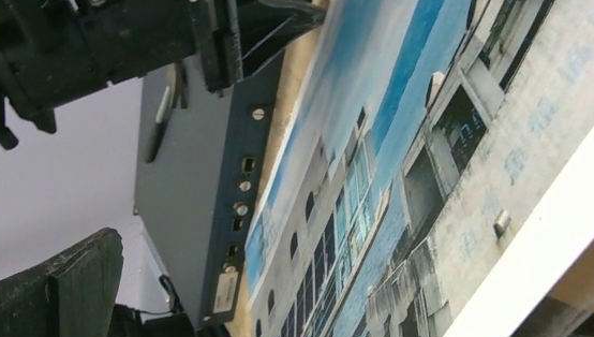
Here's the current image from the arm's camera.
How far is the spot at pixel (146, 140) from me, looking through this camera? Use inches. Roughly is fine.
It's 24 in away.

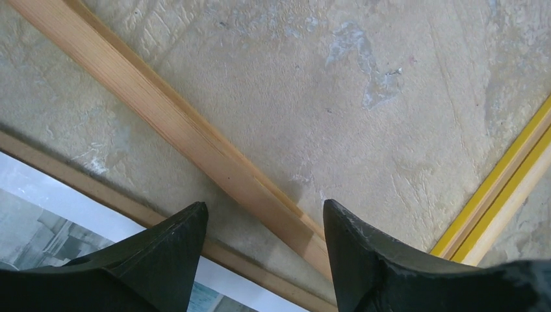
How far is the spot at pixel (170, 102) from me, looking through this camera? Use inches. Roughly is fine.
It's 5 in away.

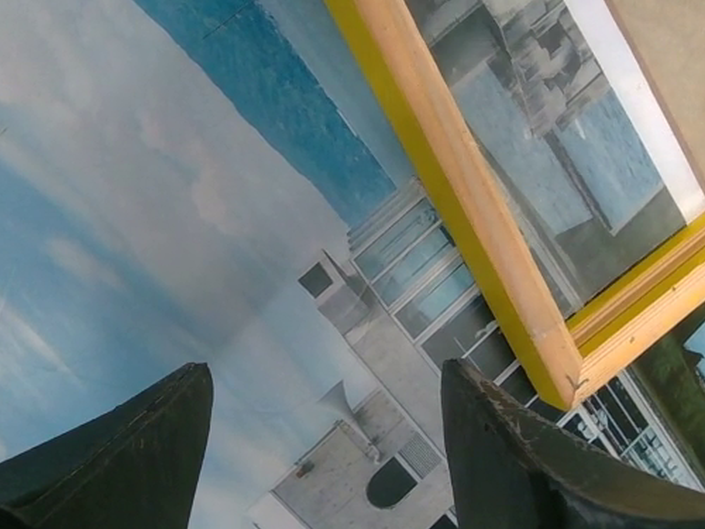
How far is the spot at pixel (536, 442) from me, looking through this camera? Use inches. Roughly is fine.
It's 4 in away.

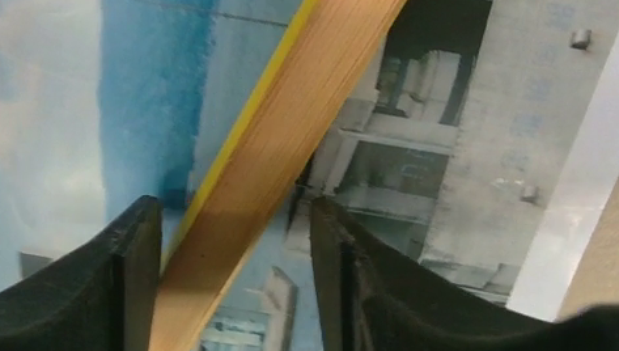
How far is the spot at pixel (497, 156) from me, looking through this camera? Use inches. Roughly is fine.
It's 6 in away.

